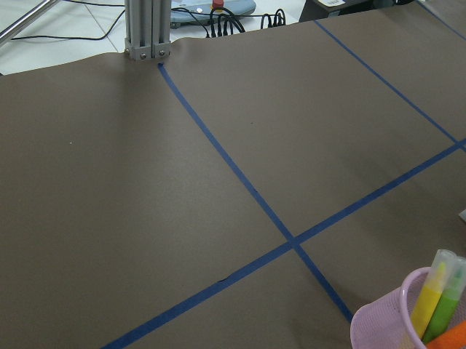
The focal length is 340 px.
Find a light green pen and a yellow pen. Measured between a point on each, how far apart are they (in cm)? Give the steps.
Light green pen: at (455, 286), depth ≈ 29.1 cm
Yellow pen: at (444, 261), depth ≈ 29.2 cm
Gap across the image ≈ 2.4 cm
Depth gap = 29.2 - 29.1 = 0.1 cm
Distance = √(gap across the image² + depth gap²) = √(2.4² + 0.1²) = 2.4 cm
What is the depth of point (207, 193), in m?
0.423
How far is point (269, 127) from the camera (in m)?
0.516
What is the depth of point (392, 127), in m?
0.577
